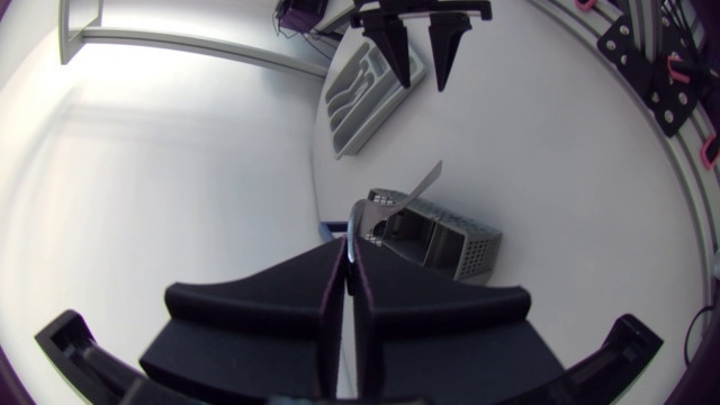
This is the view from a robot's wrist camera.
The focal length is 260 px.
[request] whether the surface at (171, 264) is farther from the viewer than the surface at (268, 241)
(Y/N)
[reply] N
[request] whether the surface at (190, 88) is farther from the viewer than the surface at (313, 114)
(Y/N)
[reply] N
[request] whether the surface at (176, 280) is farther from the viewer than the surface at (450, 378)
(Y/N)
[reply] Y
